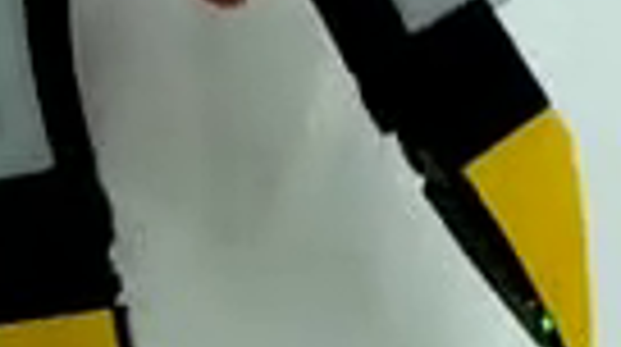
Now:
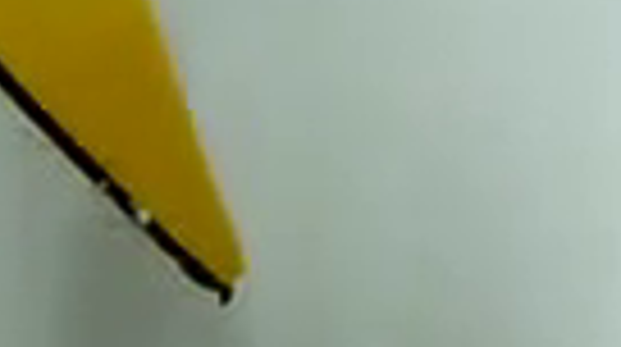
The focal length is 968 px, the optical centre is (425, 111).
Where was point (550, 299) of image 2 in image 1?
out of view
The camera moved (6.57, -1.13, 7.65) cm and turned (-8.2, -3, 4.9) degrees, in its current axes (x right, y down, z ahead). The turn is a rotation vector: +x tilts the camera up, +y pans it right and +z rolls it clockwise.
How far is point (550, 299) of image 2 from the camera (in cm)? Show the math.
Match in image 1: out of view, so can't triangulate
Depth by eye ≈ 15.7 cm
